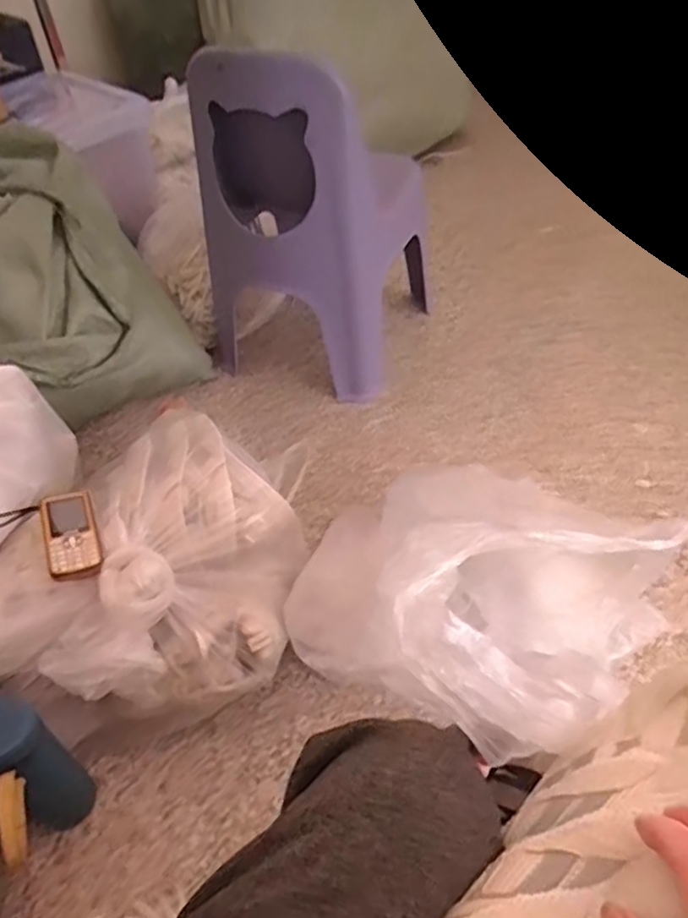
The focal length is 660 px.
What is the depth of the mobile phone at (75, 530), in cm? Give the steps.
Edge pixels: (65, 493), (78, 578)
Physical span across the view ≈ 9.5 cm
Apparent span = √((78 − 65)² + (578 − 493)²) = 86 px
Distance from the camera = focal length × physical span ÷ apparent span = 660 × 9.5 ÷ 86 = 72.9 cm
